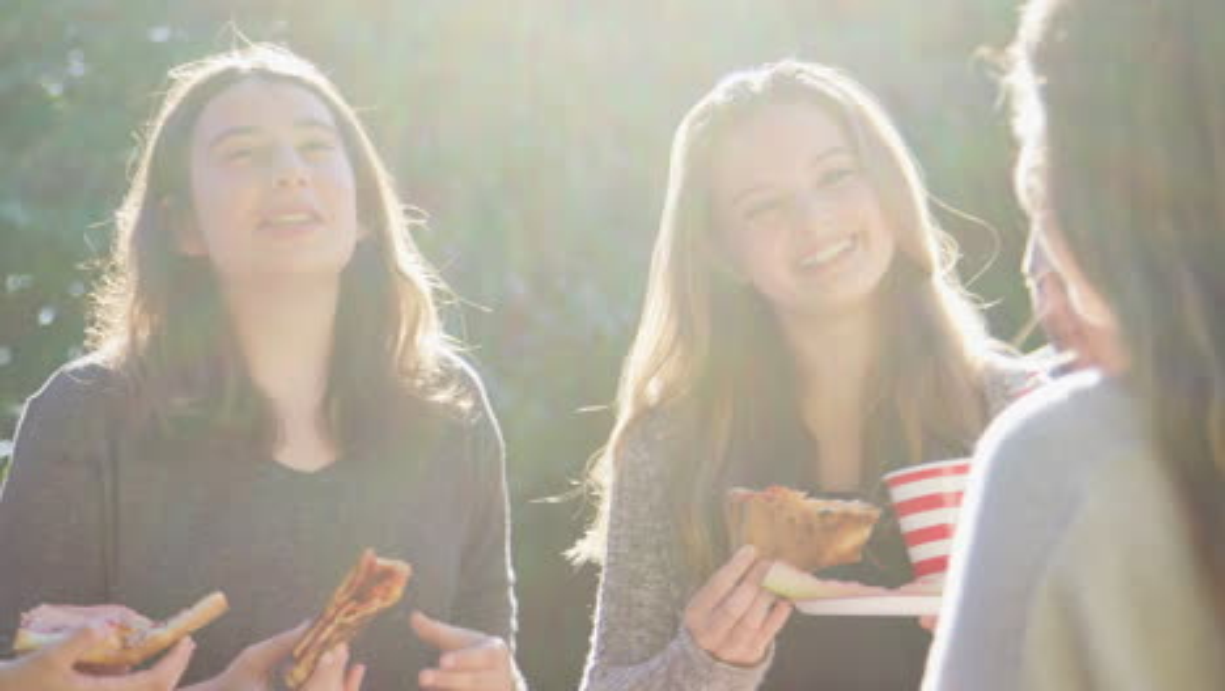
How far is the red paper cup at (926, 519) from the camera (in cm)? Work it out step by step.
Endpoints: (926, 464), (926, 581)
Physical span ≈ 17.2 cm
Span in pixels = 581 - 464 = 117 px
Focal length ≈ 1550 px
Depth = focal length · physical span / span in pixels = 1550 · 17.2 / 117 = 227.9 cm
